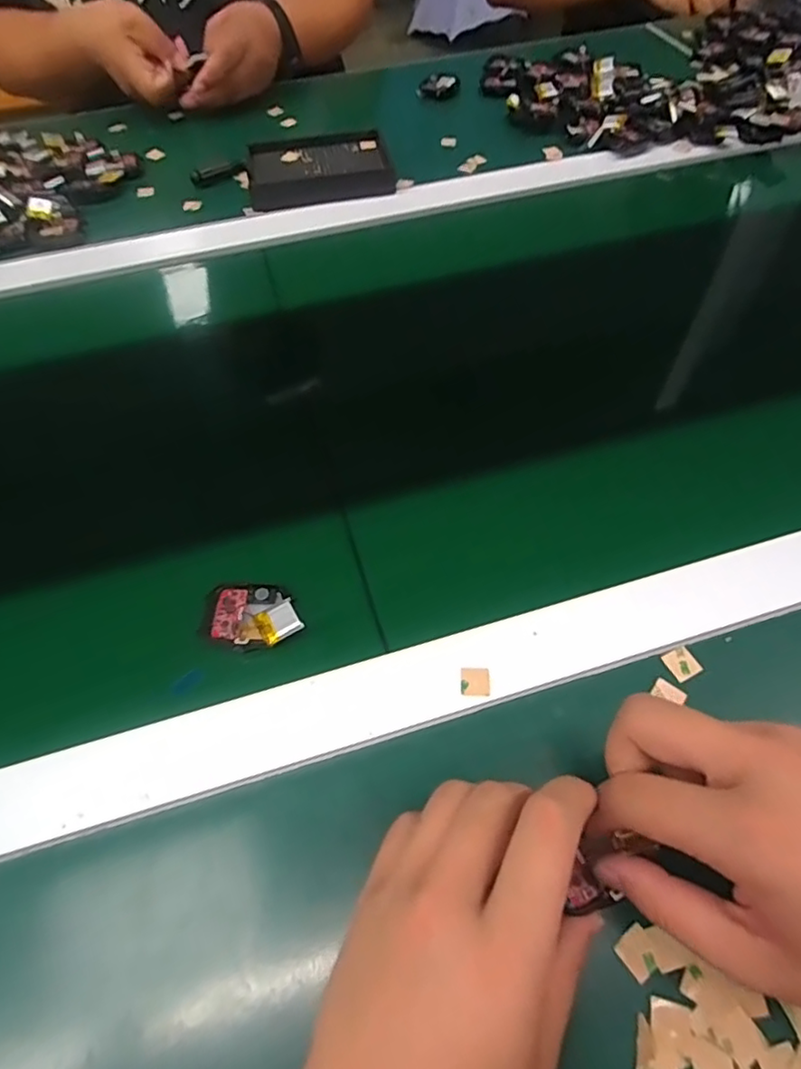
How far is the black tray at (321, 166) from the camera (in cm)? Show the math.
Edge pixels: (247, 179), (390, 162)
Physical size ≈ 14.1 cm
Size in the image = √((390 − 247)² + (179 − 162)²) = 144 px
Focal length ≈ 590 px
Depth = focal length × physical size ÷ size in the image = 590 × 14.1 ÷ 144 = 57.8 cm
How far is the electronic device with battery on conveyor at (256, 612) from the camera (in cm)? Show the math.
Edge pixels: (209, 625), (304, 623)
Physical size ≈ 5.1 cm
Size in the image = √((304 − 209)² + (625 − 623)²) = 95 px
Depth = focal length × physical size ÷ size in the image = 590 × 5.1 ÷ 95 = 31.7 cm
